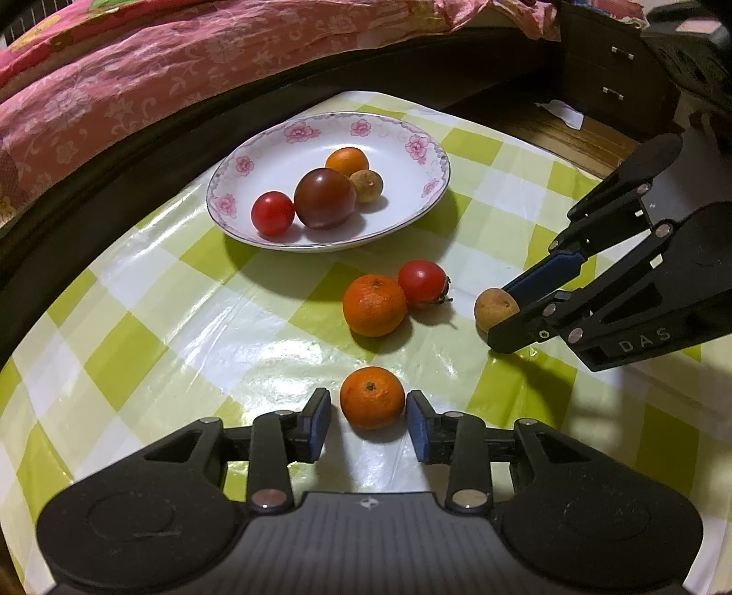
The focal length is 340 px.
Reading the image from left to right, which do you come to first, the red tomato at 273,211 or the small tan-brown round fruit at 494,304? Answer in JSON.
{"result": "the red tomato"}
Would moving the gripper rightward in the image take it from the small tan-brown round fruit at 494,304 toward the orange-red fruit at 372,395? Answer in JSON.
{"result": "no"}
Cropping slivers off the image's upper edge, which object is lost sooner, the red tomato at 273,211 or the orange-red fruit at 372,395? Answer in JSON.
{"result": "the red tomato"}
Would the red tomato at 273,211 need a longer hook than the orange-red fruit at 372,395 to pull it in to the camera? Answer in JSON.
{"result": "yes"}
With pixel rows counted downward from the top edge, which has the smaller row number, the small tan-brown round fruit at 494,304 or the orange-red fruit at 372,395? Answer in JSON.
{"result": "the small tan-brown round fruit"}
